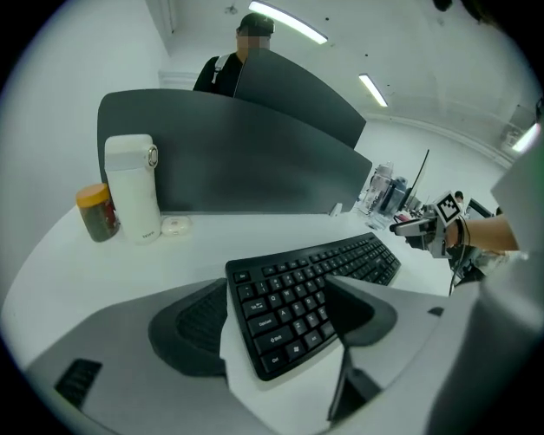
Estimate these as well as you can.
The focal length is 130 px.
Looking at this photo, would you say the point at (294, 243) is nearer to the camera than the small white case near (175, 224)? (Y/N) N
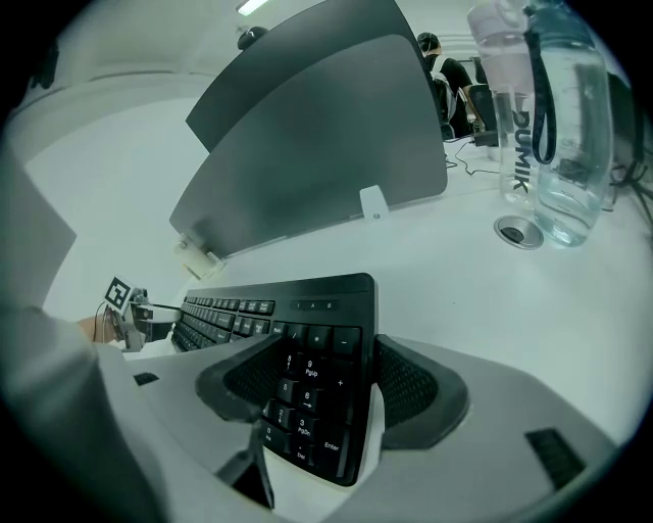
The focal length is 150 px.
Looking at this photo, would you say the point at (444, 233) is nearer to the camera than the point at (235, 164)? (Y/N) Y
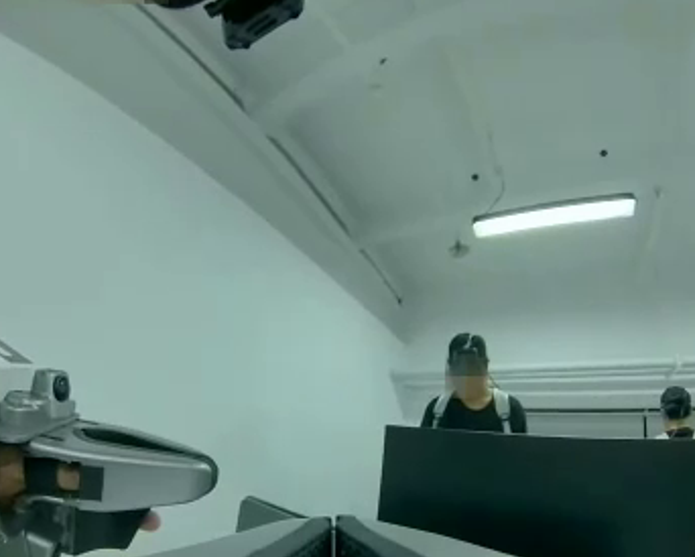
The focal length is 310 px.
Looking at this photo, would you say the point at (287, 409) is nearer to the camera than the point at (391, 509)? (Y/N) N
